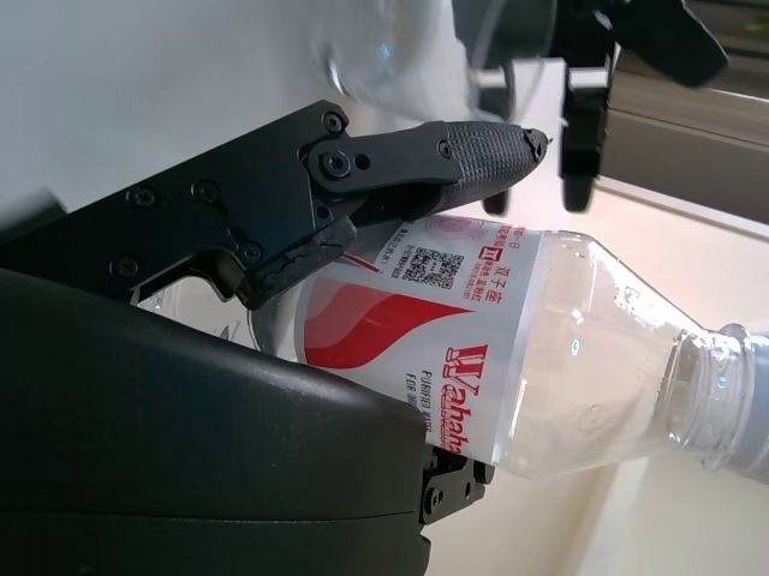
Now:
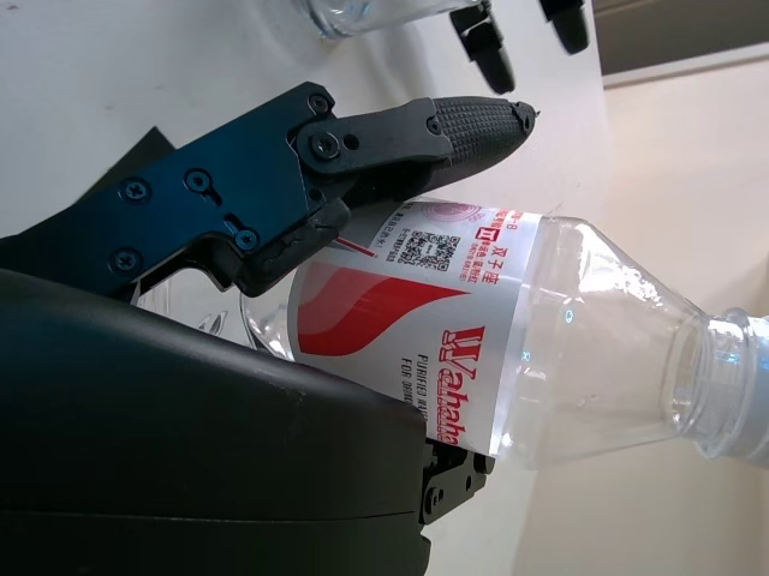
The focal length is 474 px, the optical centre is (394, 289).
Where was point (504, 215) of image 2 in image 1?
moved
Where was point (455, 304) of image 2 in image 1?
moved
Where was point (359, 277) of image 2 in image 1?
moved
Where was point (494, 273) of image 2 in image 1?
moved
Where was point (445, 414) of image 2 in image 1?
moved
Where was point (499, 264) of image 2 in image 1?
moved
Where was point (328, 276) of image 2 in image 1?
moved
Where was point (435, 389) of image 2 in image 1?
moved
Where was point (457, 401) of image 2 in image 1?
moved
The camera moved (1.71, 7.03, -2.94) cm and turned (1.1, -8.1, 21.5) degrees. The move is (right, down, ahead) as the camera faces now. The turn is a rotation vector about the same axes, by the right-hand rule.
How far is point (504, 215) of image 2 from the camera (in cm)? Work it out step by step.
In image 1: it moved, so can't triangulate
Depth ~ 9.8 cm
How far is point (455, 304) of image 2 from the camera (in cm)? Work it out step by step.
In image 1: it moved, so can't triangulate
Depth ~ 8.9 cm
